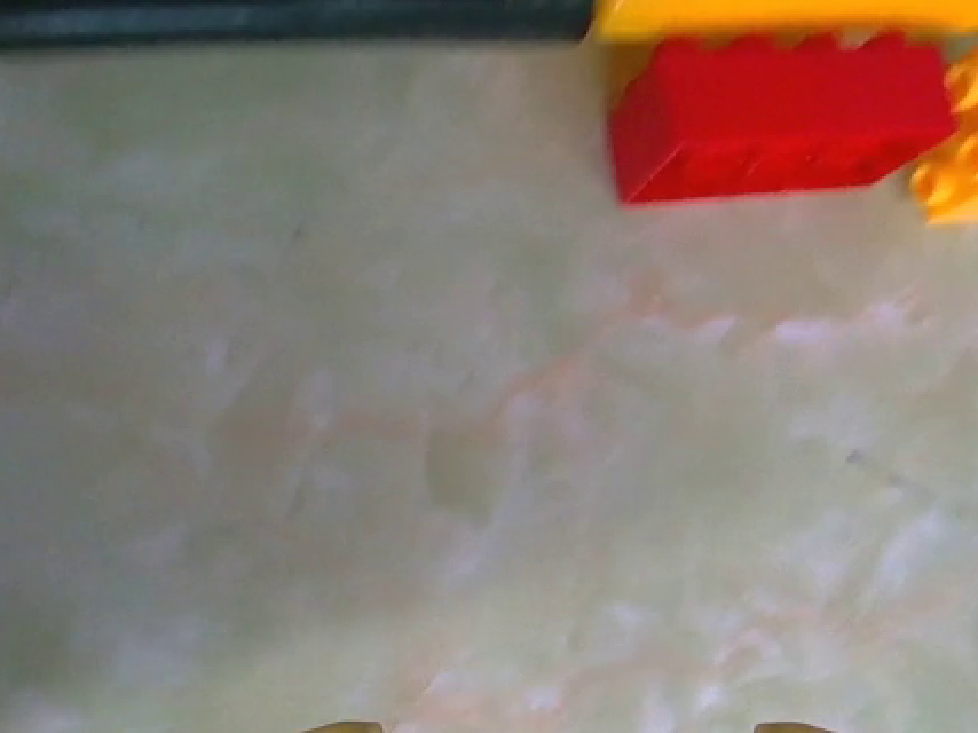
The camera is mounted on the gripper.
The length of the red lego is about 7 centimeters.
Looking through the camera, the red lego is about 17 centimeters away.
